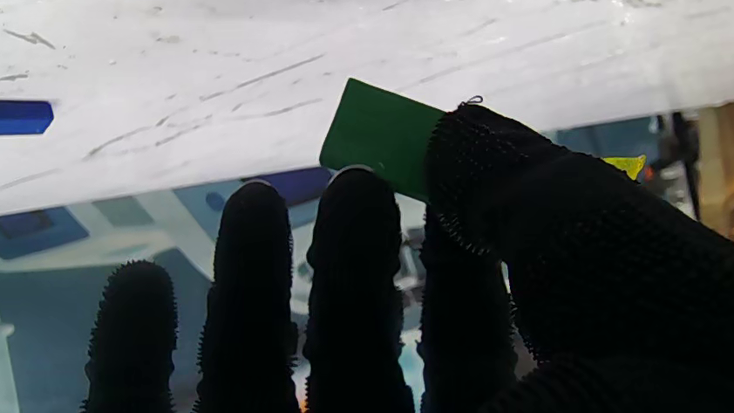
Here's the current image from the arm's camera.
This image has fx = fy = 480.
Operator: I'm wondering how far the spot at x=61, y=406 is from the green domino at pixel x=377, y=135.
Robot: 520 millimetres
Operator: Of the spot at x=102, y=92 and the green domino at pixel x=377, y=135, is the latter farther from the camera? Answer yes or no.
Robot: no
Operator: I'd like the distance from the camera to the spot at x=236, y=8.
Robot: 130 millimetres
